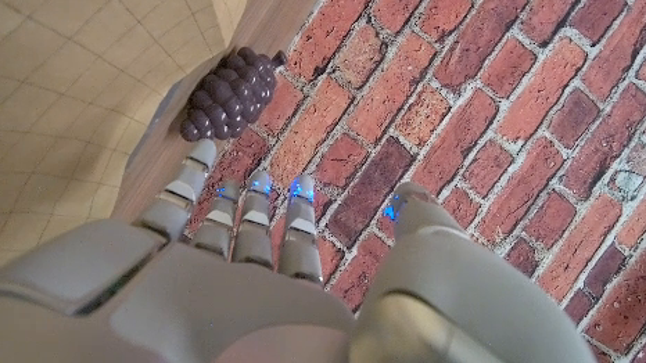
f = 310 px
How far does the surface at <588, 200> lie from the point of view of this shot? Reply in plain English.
Measured from the camera, the surface at <588, 200> is 0.582 metres away.
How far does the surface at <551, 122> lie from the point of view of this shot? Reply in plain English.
Measured from the camera, the surface at <551, 122> is 0.568 metres away.
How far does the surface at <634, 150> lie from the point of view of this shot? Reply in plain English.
Measured from the camera, the surface at <634, 150> is 0.590 metres away.
